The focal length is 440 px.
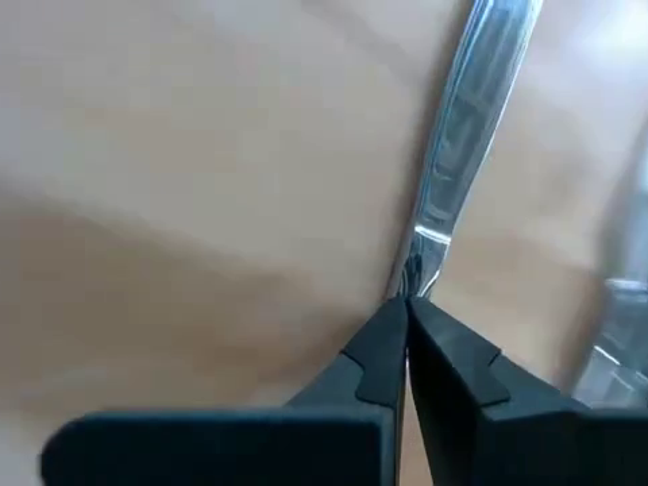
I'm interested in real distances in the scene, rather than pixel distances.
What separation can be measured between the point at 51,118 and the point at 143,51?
0.068ft

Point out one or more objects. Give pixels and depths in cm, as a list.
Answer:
- knife (463, 128): 11.4 cm

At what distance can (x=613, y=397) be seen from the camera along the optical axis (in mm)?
149

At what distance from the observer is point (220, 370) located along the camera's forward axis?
0.331 feet

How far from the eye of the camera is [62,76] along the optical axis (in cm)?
8.4

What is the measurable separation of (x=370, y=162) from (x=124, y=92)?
54mm

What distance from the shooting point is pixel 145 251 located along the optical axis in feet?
0.304

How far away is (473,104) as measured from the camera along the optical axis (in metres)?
0.114

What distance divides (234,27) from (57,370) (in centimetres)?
7.7

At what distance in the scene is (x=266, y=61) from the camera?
9.5 centimetres

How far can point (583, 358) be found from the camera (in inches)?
5.61

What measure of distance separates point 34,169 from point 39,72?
0.017 meters

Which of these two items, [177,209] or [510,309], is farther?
[510,309]

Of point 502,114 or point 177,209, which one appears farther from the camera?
point 502,114

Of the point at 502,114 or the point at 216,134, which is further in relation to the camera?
the point at 502,114

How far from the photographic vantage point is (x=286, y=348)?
105 millimetres

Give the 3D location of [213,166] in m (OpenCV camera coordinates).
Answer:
(-0.023, -0.016, 0.095)

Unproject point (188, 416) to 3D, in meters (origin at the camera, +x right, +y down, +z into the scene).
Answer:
(-0.011, 0.014, 0.036)
